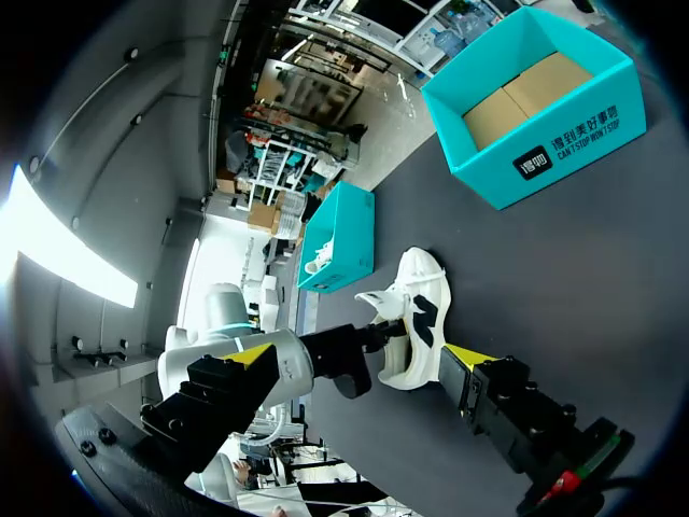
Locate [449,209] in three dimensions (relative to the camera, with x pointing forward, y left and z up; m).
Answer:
(0.456, -0.196, 0.122)

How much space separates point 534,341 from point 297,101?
19.476ft

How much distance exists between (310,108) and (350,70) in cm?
135.2

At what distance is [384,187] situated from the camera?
2.401ft

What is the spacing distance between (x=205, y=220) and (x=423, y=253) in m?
5.474

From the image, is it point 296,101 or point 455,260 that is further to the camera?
point 296,101

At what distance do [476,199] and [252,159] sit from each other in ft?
12.518

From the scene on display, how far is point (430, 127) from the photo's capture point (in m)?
1.852

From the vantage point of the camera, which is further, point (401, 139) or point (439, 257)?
point (401, 139)

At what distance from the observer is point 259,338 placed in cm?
24.2

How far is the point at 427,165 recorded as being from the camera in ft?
1.802

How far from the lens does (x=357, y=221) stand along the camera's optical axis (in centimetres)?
70.8

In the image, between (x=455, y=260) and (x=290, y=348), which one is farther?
(x=455, y=260)

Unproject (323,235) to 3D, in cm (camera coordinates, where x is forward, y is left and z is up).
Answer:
(101.7, 16.4, 13.7)

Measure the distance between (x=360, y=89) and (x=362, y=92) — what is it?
0.076 meters

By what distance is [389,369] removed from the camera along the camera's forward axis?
1.280 feet

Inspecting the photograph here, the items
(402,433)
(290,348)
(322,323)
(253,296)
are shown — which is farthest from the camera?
(253,296)

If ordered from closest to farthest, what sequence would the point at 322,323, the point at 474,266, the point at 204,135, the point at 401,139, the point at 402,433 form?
the point at 474,266 → the point at 402,433 → the point at 322,323 → the point at 401,139 → the point at 204,135

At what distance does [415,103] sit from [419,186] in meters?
2.439

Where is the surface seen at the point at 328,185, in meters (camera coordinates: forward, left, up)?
(3.863, 0.548, 1.427)

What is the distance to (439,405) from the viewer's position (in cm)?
35.7

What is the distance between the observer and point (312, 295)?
1199 mm

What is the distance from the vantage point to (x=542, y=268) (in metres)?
0.257
